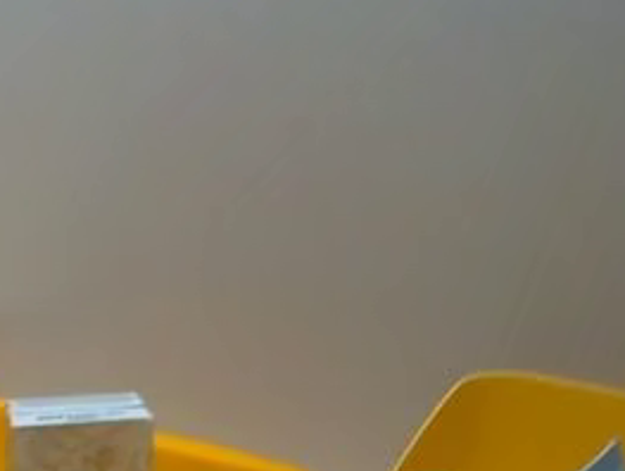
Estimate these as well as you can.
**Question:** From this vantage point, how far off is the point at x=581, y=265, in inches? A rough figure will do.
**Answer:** 18 in

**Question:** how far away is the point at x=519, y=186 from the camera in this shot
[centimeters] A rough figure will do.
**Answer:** 47 cm

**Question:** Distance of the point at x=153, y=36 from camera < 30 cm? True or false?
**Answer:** false

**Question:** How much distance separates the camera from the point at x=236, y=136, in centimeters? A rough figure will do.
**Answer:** 50 cm

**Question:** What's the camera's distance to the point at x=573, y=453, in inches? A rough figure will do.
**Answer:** 17 in

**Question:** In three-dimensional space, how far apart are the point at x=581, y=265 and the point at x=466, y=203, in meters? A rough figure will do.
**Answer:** 0.06 m

